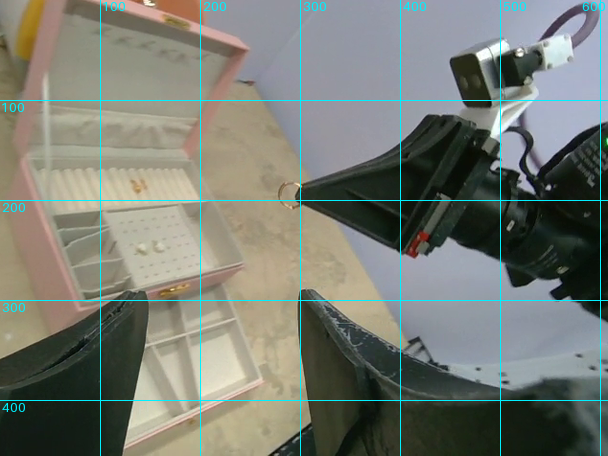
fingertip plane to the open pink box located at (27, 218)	20.5 cm
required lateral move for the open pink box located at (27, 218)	left
